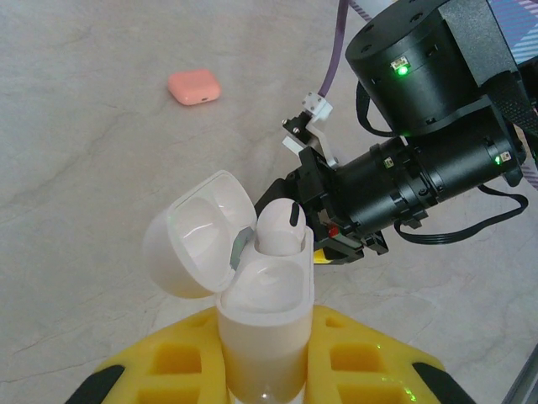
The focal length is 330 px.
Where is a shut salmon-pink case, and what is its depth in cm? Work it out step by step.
Location: (194, 86)
Edges: (169, 92), (218, 82)
Apparent size = √((218 − 169)² + (92 − 82)²) = 50 px
Real size ≈ 6.0 cm
Distance = focal length × real size ÷ apparent size = 330 × 6.0 ÷ 50 = 39.6 cm
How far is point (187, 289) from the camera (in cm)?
6.6
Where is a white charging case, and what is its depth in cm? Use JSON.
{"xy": [267, 324], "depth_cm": 6.1}
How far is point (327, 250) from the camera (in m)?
0.269
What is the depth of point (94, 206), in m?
0.282
